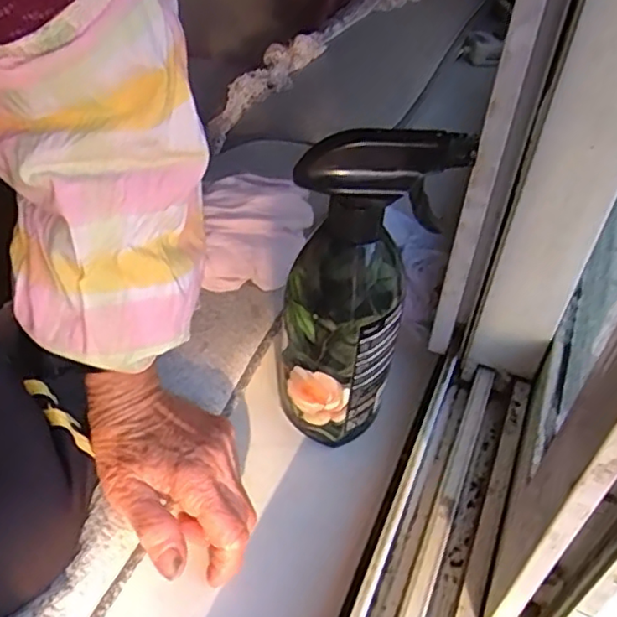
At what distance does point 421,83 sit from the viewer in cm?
81.8

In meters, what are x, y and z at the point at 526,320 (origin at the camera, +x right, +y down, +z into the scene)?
(0.143, 0.008, 0.411)

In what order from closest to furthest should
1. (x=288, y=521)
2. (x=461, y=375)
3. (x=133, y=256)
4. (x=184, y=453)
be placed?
(x=133, y=256)
(x=184, y=453)
(x=288, y=521)
(x=461, y=375)

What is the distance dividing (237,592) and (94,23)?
30.6 centimetres

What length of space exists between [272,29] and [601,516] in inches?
55.79

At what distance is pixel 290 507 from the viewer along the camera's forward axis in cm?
40.4

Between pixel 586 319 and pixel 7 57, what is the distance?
353mm

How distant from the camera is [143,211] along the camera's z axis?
311 mm

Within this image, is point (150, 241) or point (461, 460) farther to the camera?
point (461, 460)

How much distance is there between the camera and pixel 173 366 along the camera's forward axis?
0.430 m

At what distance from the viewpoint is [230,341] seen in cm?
45.2

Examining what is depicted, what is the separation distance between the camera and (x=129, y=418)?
36.3 centimetres

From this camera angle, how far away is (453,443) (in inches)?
16.17

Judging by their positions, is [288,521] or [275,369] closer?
[288,521]

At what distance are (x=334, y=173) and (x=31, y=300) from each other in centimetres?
17.5

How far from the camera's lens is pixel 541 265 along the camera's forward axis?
397mm

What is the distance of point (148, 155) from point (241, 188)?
0.205 meters

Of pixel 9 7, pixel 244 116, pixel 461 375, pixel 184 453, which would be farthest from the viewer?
pixel 244 116

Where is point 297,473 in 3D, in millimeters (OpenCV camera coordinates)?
(-8, 112, 424)

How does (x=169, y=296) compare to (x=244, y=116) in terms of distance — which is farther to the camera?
(x=244, y=116)

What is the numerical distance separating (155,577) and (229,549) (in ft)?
0.194

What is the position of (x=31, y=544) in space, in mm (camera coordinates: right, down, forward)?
(-132, 113, 298)

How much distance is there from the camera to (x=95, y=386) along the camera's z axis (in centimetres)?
36.5
